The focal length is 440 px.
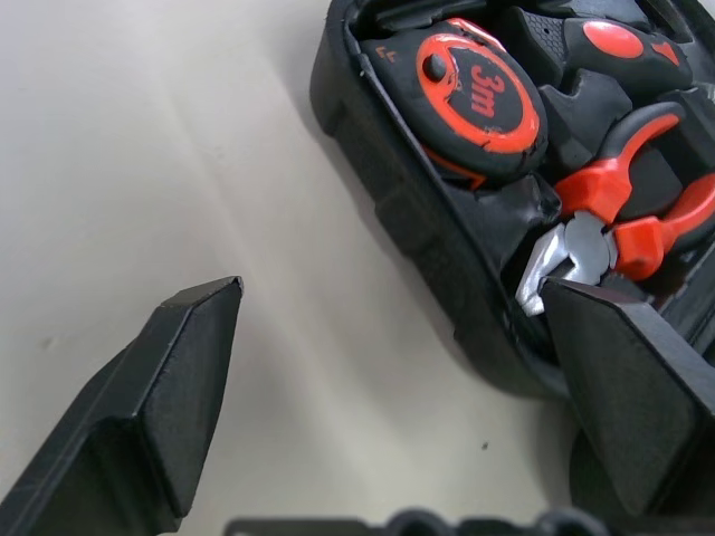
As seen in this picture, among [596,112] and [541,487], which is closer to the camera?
[541,487]

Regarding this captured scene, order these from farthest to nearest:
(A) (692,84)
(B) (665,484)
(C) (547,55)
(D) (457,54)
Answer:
(A) (692,84) → (C) (547,55) → (D) (457,54) → (B) (665,484)

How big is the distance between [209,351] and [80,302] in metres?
0.047

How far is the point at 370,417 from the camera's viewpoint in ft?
0.393

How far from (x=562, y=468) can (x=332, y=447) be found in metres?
0.078

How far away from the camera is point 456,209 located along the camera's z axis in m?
0.120

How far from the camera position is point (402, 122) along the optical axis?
0.124 meters

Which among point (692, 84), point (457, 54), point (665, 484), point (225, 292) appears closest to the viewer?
point (665, 484)

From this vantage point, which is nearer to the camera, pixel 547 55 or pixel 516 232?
pixel 516 232

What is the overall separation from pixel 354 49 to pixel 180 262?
0.250 feet

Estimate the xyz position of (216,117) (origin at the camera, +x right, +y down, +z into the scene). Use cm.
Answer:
(-4.3, -4.6, 13.4)

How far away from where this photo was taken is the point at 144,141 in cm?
12.4

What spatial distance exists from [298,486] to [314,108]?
114 mm

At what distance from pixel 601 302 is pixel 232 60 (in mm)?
129

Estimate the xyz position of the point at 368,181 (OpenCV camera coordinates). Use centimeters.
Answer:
(0.4, -2.7, 14.1)

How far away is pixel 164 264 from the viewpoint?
11.4 centimetres

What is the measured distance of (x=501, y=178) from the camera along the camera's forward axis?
133 mm

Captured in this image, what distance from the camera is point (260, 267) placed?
0.122 metres

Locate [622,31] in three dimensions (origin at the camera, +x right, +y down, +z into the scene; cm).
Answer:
(11.1, -9.8, 18.1)

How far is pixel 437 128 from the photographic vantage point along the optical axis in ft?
0.412

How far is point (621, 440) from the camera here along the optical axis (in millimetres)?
73

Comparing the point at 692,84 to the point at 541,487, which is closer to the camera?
the point at 541,487

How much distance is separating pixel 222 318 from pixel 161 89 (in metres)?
0.083
